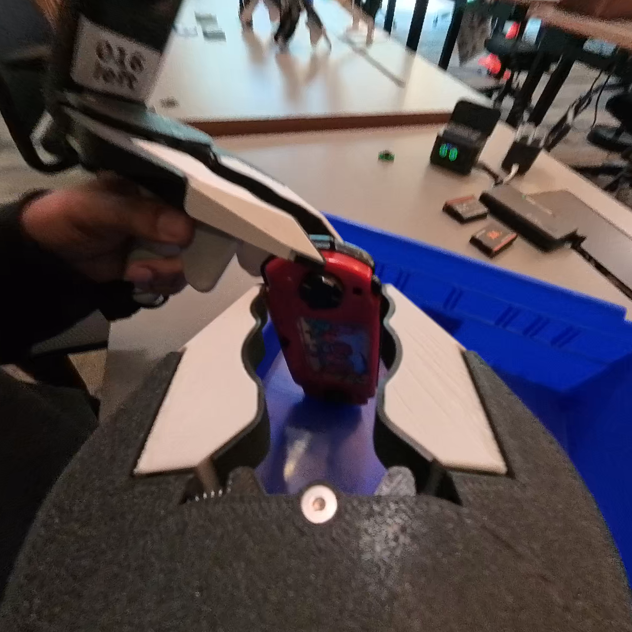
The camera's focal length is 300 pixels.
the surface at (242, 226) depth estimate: 5.1 in
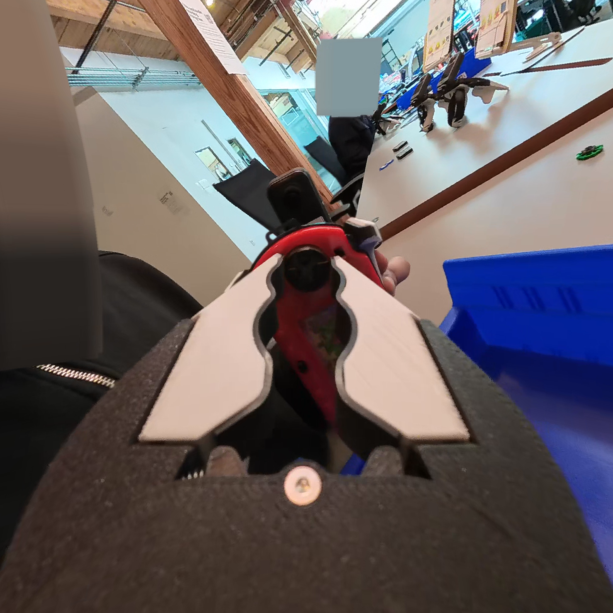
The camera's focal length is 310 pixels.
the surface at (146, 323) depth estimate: 12.1 in
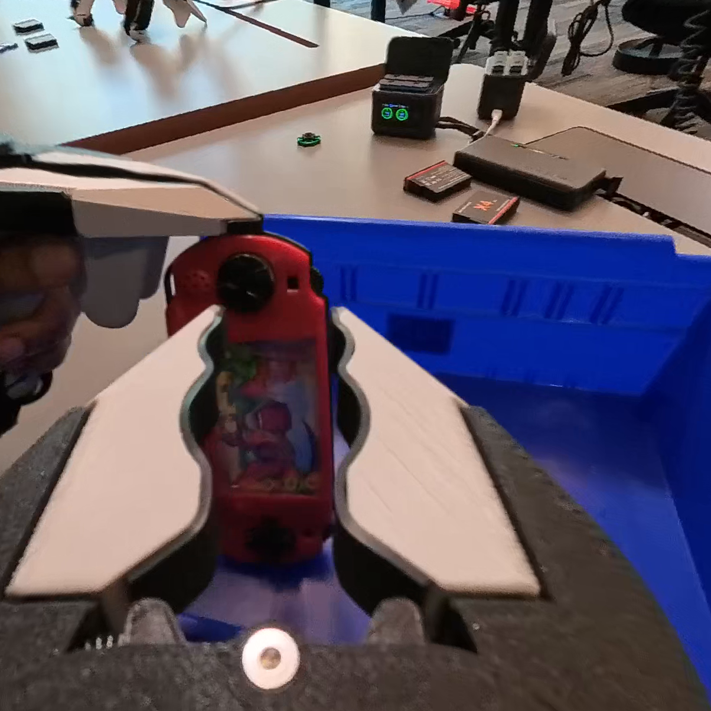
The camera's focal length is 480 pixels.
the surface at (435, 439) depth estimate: 3.6 in
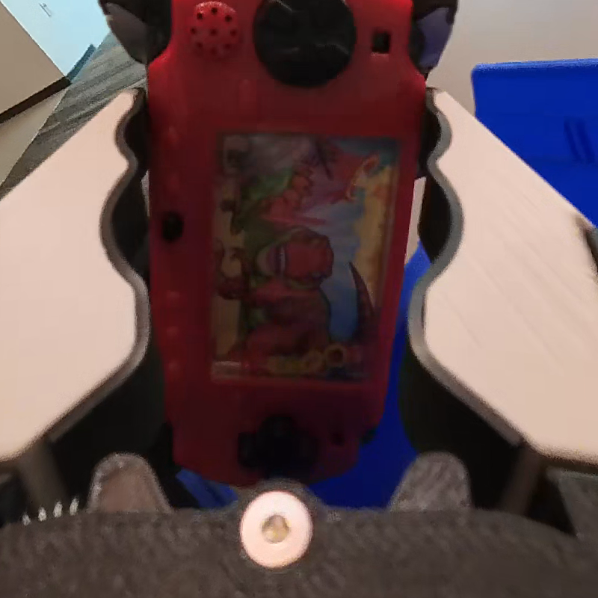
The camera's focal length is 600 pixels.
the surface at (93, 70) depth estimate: 161.0 in
